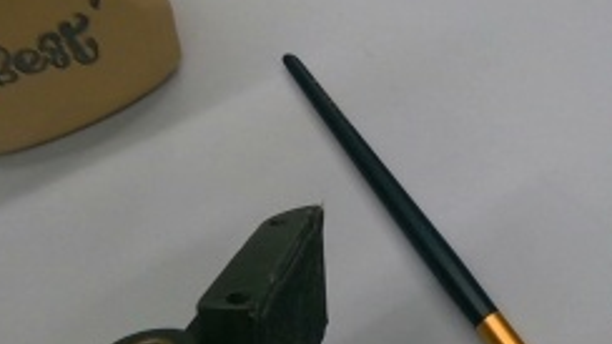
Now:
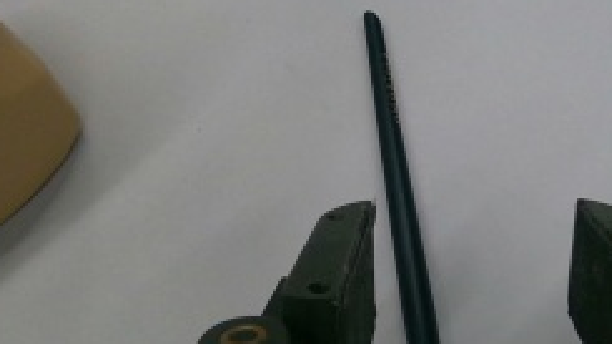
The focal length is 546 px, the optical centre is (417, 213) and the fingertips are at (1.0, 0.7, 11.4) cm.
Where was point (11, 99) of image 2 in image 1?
[142, 10]
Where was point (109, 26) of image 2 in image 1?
out of view
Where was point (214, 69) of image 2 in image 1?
[303, 43]
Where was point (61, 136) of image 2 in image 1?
[163, 63]
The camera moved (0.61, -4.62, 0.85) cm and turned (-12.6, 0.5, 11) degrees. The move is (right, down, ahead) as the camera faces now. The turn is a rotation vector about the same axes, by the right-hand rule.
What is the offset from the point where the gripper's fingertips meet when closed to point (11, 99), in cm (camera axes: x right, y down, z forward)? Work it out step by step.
Same point in image 1: (142, 10)
Lens distortion: small
Without the rotation = (142, 10) rotated by (12.6, -0.5, -11) degrees = (57, -76)
Disparity in y = -76 - 99 = -175 px
Pixels from centre = -76 - 213 = -289 px
Depth = (focal length · move down - pixels from centre · move ahead) / disparity = (546 · (-4.62) - (-289) · 0.85) / (-175) = (-2522.52 - (-245.65)) / (-175) = -2276.87 / (-175) = 13.0 cm
Right of the camera ≈ -9.8 cm
Down from the camera ≈ -2.8 cm
Offset = (right, down, depth) - fingertips = (-9.8, -2.8, 13.0) - (1.0, 0.7, 11.4) = (-10.8, -3.5, 1.6) cm
Between the fingers? no
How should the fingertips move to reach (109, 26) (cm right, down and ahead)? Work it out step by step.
Same point in image 1: out of view, so can't triangulate
Depth ≈ 17.0 cm
Right of the camera = (x - centre x) · depth / focal length = (109 - 417) · 17.0 / 546 = -9.6 cm
Down from the camera = (y - centre y) · depth / focal length = (26 - 213) · 17.0 / 546 = -5.8 cm
Offset = (right, down, depth) - fingertips = (-9.6, -5.8, 17.0) - (1.0, 0.7, 11.4) = (-10.6, -6.5, 5.6) cm
Between the fingers? no
